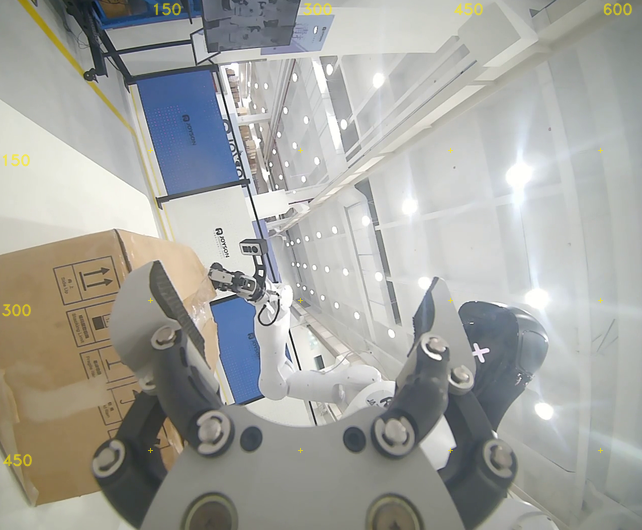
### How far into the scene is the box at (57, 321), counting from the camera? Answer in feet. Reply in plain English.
The scene depth at the box at (57, 321) is 0.6 ft.

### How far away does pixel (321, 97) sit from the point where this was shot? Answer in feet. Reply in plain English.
In this image, the depth of pixel (321, 97) is roughly 17.4 ft.

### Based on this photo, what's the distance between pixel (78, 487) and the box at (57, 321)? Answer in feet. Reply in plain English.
A string stretched from pixel (78, 487) to the box at (57, 321) would measure 0.5 ft.

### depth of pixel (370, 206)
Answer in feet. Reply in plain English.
The range from the camera to pixel (370, 206) is 18.8 ft.

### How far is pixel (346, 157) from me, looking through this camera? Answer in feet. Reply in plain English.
Seen from the camera, pixel (346, 157) lies at a depth of 18.5 ft.

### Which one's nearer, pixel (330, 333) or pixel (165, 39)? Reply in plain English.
In this photo, of pixel (330, 333) and pixel (165, 39), the one closer to the camera is pixel (165, 39).

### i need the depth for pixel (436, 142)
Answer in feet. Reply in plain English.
Seen from the camera, pixel (436, 142) lies at a depth of 13.2 ft.

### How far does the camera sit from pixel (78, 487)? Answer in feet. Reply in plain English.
Seen from the camera, pixel (78, 487) lies at a depth of 0.6 ft.

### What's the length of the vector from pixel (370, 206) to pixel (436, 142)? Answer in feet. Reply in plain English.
Going straight from pixel (370, 206) to pixel (436, 142) covers 6.5 ft.

